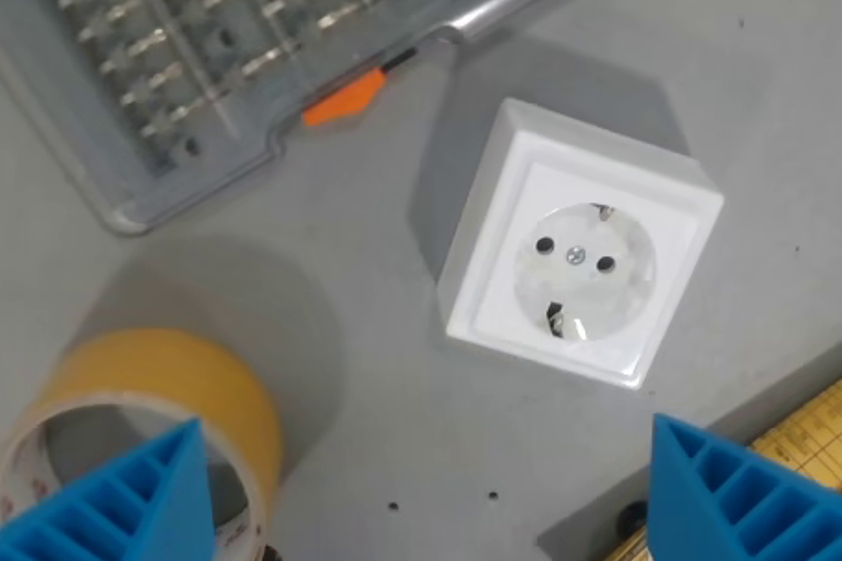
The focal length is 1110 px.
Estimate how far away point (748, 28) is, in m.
0.330
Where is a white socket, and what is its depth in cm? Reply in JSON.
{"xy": [586, 226], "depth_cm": 32.0}
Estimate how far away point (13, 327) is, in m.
0.366
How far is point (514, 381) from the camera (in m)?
0.379
